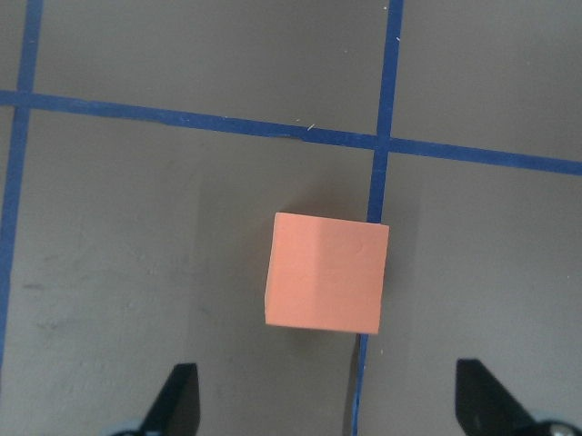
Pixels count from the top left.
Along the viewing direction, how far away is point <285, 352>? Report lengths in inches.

~11.2 in

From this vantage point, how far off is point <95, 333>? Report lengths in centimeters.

~27.5 cm

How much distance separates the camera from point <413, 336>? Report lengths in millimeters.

~291 mm

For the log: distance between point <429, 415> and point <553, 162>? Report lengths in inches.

~7.8 in

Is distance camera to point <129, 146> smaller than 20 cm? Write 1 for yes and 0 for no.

0

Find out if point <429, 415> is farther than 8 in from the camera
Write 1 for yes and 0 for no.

1

